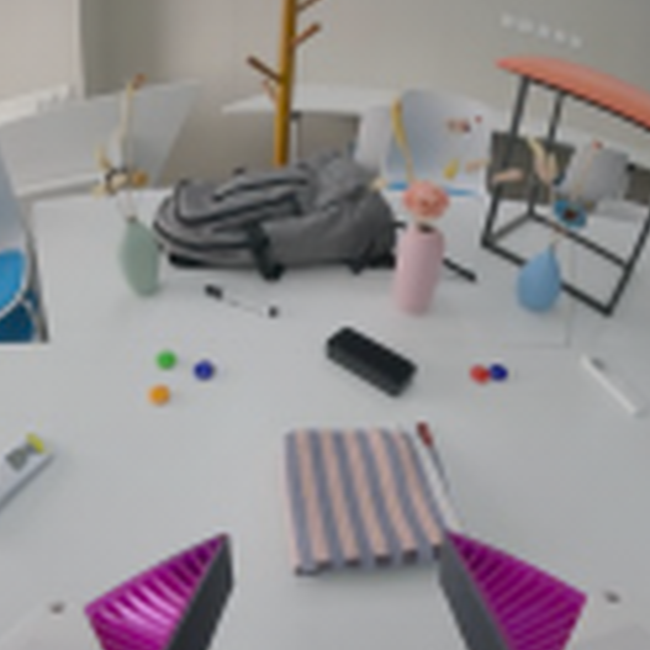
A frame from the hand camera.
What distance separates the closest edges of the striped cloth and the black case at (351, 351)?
0.077 m
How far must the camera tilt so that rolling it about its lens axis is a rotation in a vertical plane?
38 deg
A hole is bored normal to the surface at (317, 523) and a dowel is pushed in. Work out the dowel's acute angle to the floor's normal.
6 deg
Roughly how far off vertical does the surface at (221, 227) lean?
55 deg
